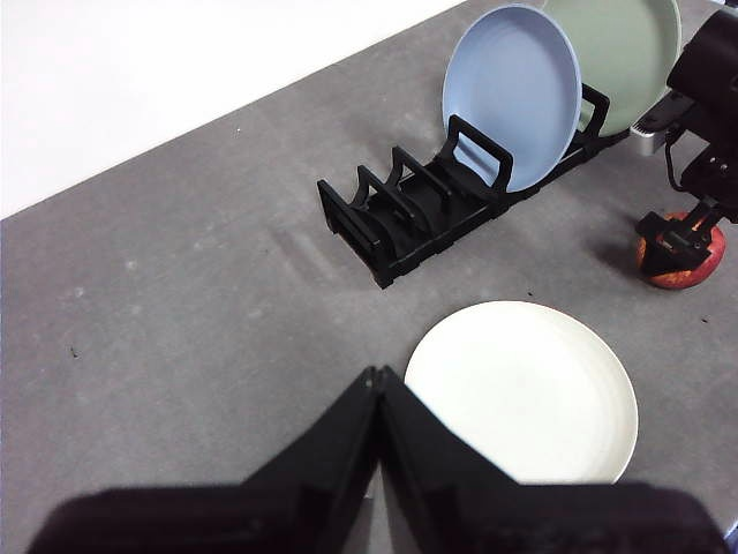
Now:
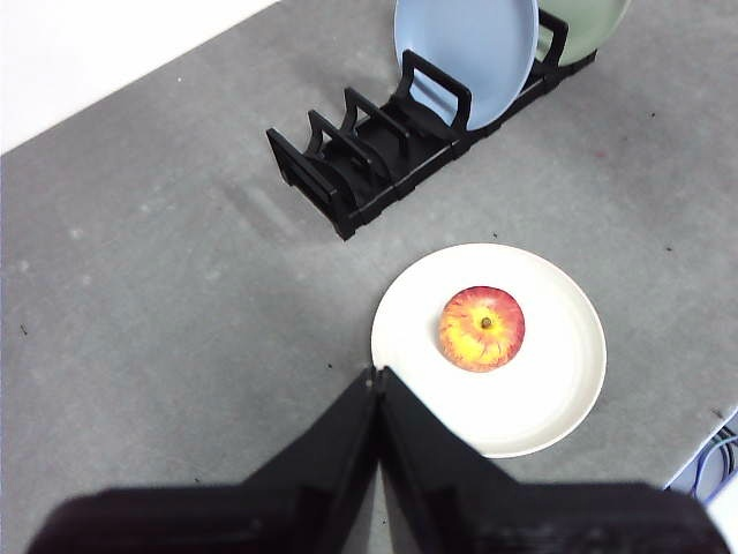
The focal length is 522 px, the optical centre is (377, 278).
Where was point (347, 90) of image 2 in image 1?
[395, 148]
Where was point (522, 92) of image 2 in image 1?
[563, 159]
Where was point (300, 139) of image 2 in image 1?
[347, 190]
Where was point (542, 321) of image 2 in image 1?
[575, 383]
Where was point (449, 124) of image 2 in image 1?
[489, 185]
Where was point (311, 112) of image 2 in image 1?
[360, 166]
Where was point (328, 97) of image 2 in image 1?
[375, 154]
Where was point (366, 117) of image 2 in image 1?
[410, 174]
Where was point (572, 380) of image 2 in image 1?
[603, 445]
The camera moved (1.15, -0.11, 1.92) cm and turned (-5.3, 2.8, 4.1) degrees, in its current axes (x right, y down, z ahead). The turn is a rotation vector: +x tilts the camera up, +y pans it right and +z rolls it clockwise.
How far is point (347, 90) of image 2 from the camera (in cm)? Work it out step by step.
Same point in image 1: (395, 148)
Lens distortion: small
With the camera's turn undone = (395, 148) rotated by (5.3, -2.8, -4.1) degrees = (358, 95)
Disparity in x = 358 - 347 = 11 px
Pixels from centre = 358 - 377 = -19 px
Depth = (focal length * move right - pixels from centre * move ahead) / disparity = (522 * 1.15 - (-19) * 1.92) / 11 = (600.3 - (-36.48)) / 11 = 636.78 / 11 = 57.9 cm
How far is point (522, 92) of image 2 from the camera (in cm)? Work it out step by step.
Same point in image 1: (563, 159)
Lens distortion: small
With the camera's turn undone = (563, 159) rotated by (5.3, -2.8, -4.1) degrees = (529, 97)
Disparity in x = 529 - 522 = 7 px, too small to triangulate
Estimated depth ~ 61.6 cm
